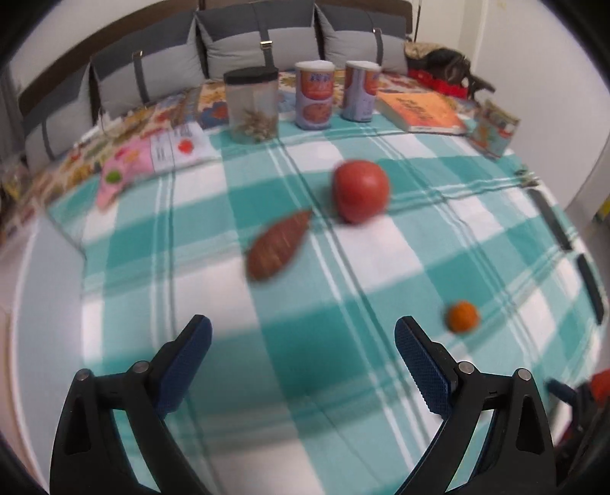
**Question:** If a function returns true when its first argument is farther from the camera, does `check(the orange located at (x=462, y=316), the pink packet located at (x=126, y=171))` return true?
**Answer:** no

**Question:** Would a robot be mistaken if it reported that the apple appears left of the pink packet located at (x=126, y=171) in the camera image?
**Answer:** yes

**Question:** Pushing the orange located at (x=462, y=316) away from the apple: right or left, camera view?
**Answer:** right

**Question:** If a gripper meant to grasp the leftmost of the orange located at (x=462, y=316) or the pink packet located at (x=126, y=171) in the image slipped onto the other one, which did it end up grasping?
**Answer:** the orange

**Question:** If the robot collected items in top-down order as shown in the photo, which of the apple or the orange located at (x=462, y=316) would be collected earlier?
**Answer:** the apple

